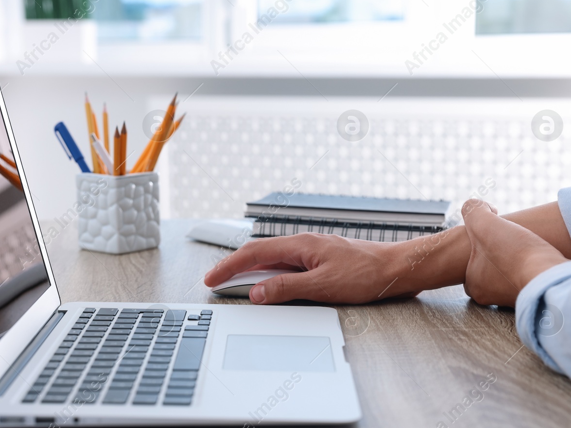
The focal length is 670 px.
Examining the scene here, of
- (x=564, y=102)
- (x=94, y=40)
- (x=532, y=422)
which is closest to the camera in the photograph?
(x=532, y=422)

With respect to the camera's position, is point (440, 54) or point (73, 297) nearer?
point (73, 297)

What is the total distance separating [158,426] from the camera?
0.46 metres

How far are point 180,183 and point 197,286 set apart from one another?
1401 mm

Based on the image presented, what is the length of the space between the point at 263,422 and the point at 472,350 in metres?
0.25

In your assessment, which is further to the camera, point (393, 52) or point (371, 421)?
point (393, 52)

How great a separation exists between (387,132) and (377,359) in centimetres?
150

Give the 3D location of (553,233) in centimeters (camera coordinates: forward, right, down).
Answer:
(79, 31, 2)

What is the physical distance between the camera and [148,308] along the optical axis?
67 centimetres

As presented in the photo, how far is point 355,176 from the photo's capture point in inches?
81.4

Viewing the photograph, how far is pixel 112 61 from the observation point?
2232 millimetres

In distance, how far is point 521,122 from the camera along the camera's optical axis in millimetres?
1924

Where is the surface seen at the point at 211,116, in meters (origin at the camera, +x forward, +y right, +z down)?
(2.12, -0.23, -0.31)

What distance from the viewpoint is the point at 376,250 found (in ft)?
2.65

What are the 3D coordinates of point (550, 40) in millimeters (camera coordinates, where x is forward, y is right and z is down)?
(2056, 796, -522)

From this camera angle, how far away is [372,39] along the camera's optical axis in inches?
85.9

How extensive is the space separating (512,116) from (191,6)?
3.72 feet

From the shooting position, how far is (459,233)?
835mm

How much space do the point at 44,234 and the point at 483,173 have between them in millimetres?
1327

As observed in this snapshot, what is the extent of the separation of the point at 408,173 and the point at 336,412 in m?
1.61

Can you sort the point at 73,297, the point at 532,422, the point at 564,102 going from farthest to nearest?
1. the point at 564,102
2. the point at 73,297
3. the point at 532,422

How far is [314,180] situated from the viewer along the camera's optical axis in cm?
210
